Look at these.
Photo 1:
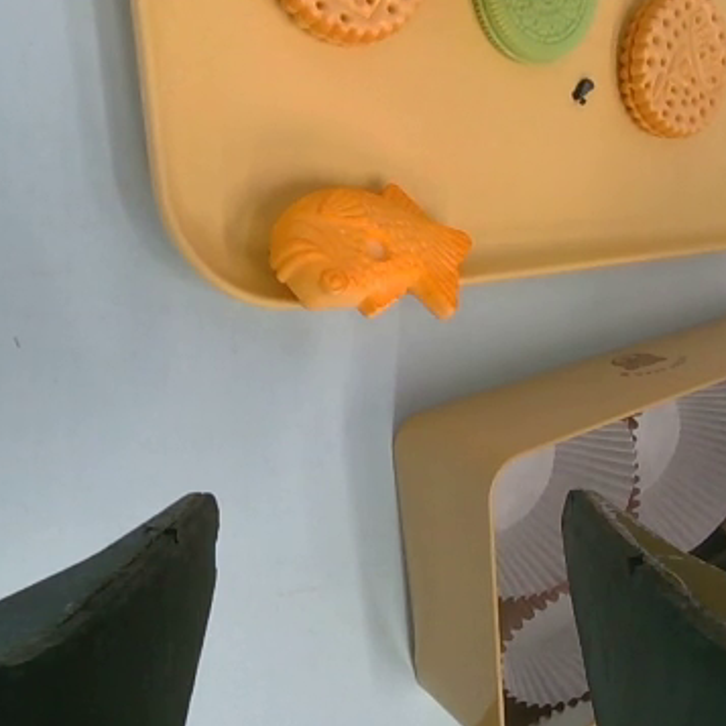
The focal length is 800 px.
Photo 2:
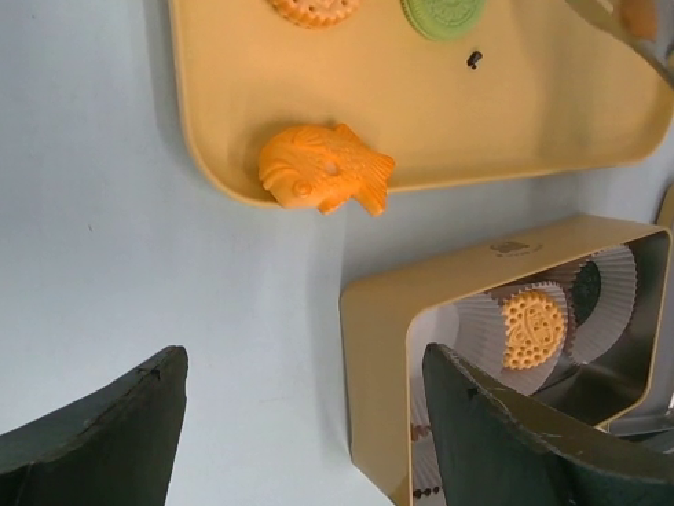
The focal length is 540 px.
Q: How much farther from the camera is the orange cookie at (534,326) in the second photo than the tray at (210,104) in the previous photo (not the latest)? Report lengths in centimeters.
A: 9.6
